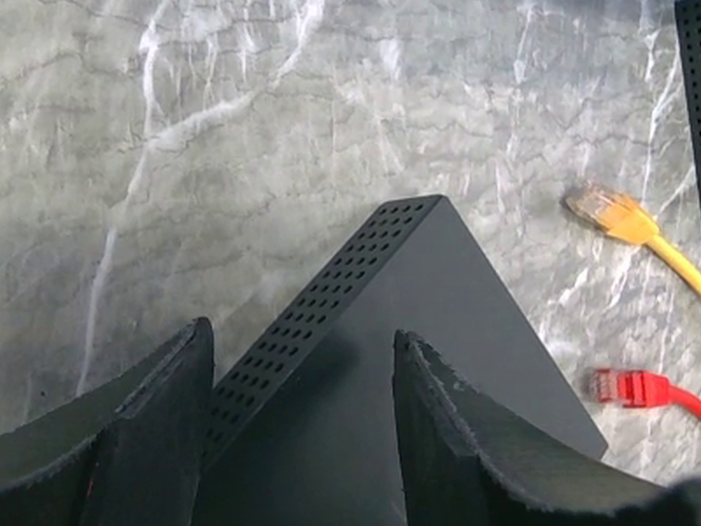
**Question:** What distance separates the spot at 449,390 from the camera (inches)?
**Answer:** I'd say 4.2 in.

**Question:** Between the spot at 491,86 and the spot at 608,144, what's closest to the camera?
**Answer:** The nearer one is the spot at 491,86.

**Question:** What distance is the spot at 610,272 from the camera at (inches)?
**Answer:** Depth: 9.9 in.

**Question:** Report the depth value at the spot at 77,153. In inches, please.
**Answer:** Roughly 5.7 in from the viewpoint.

